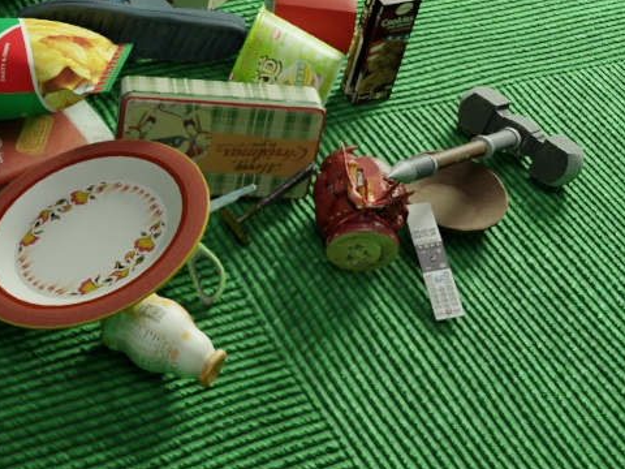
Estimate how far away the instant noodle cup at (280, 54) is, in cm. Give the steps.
Opposite edges: (244, 41), (335, 83)
Actual size ≈ 11.1 cm
Size in pixels = √((335 - 244)² + (83 - 41)²) = 100 px
Focal length ≈ 1190 px
Depth = focal length · actual size / size in pixels = 1190 · 11.1 / 100 = 132.1 cm
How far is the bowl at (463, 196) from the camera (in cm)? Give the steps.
Opposite edges: (408, 197), (507, 197)
Actual size ≈ 10.3 cm
Size in pixels = 507 - 408 = 99 px
Depth = focal length · actual size / size in pixels = 1190 · 10.3 / 99 = 123.8 cm
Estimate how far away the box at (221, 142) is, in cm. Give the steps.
Opposite edges: (117, 131), (319, 144)
Actual size ≈ 20.2 cm
Size in pixels = √((319 - 117)² + (144 - 131)²) = 202 px
Depth = focal length · actual size / size in pixels = 1190 · 20.2 / 202 = 119.0 cm
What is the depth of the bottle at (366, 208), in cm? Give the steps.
Opposite edges: (354, 147), (354, 271)
Actual size ≈ 12.1 cm
Size in pixels = 271 - 147 = 124 px
Depth = focal length · actual size / size in pixels = 1190 · 12.1 / 124 = 116.1 cm
